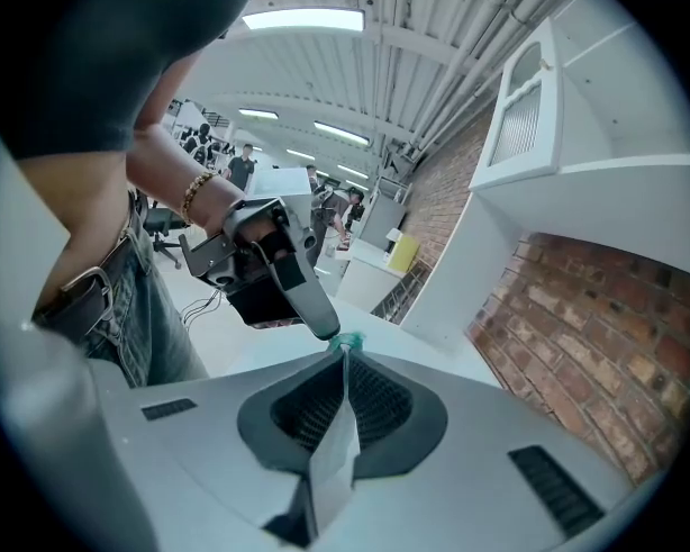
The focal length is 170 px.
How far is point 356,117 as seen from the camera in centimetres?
240.7

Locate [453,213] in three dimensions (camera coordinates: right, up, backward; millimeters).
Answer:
(802, 462, -1072)

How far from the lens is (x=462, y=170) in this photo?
1102 mm

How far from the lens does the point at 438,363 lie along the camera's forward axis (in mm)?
450

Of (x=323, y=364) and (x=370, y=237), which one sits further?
(x=370, y=237)

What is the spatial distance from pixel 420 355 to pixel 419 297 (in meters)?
0.19

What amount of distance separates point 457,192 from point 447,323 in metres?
1.11

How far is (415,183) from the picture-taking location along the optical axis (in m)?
2.89

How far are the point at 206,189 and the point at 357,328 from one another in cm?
45.7

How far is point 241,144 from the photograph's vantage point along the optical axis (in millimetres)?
3819

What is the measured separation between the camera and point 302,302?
13.4cm

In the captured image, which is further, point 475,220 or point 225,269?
point 475,220

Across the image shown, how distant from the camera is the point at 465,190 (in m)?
0.97

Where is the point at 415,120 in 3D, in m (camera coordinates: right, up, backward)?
(1.149, 2.549, -2.038)

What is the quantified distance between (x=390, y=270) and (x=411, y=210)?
4.987 ft

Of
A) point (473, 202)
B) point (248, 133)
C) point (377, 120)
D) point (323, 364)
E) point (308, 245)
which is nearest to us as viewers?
point (323, 364)

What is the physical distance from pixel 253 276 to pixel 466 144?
1995mm

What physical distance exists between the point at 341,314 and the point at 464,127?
93.44 inches

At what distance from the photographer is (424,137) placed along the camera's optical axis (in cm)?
201.7

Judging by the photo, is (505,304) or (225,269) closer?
(225,269)

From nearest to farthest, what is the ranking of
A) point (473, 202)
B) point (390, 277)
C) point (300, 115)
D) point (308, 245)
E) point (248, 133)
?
point (308, 245), point (473, 202), point (390, 277), point (300, 115), point (248, 133)

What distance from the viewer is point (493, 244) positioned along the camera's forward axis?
43.5 cm

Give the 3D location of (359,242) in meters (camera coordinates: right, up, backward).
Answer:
(0.184, 0.444, -2.184)
